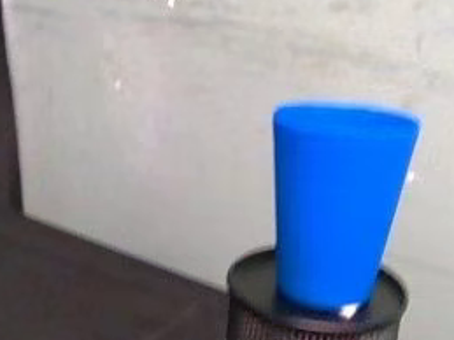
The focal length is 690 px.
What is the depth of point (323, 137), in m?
0.276
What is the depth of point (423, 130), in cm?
68.1
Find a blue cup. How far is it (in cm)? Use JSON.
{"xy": [340, 155], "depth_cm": 27.6}
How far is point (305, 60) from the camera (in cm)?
73.9
